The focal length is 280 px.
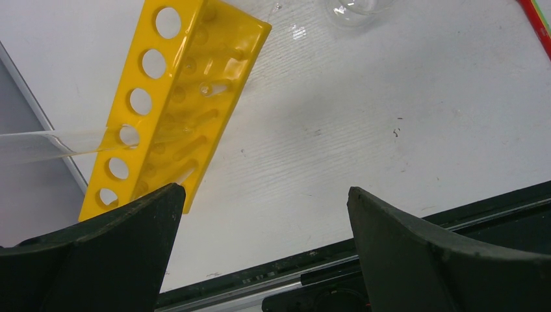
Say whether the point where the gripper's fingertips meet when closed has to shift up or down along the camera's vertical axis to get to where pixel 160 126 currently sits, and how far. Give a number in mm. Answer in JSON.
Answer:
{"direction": "up", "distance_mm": 44}

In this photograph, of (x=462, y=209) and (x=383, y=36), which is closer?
(x=383, y=36)

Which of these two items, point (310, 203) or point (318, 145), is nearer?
point (318, 145)

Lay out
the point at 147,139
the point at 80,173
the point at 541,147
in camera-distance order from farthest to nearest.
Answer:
the point at 80,173
the point at 541,147
the point at 147,139

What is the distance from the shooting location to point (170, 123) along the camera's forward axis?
281mm

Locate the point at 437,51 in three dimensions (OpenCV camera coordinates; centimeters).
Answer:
(16.1, -10.6, 27.4)

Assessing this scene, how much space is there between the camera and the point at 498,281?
0.050m

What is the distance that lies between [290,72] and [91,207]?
229 millimetres

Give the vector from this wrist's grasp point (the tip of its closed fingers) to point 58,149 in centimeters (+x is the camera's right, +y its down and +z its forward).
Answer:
(-14.1, -2.4, 3.9)

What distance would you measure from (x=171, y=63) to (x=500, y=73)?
0.308 m

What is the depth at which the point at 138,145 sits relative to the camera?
0.758 ft

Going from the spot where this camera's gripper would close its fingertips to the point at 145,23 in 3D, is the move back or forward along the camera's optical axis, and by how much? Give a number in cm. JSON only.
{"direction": "forward", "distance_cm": 5.2}

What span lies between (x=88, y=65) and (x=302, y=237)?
0.315 m

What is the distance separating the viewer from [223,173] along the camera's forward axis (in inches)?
13.05

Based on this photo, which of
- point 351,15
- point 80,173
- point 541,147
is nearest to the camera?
point 351,15

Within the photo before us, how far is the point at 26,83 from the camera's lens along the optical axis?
318 millimetres

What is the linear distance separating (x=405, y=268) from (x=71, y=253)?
0.091 metres

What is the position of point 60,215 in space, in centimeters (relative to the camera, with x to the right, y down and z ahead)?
(-27.1, 7.1, 35.3)

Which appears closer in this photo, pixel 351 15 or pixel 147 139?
pixel 147 139

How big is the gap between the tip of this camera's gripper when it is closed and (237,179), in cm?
18.7

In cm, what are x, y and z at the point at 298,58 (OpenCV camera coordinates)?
(2.5, -10.3, 28.7)

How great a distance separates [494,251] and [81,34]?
380mm

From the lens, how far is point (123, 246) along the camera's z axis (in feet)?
0.299

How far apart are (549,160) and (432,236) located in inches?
12.94

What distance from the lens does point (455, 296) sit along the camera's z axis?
6.1cm

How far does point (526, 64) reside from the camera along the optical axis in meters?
0.270

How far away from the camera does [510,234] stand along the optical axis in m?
0.323
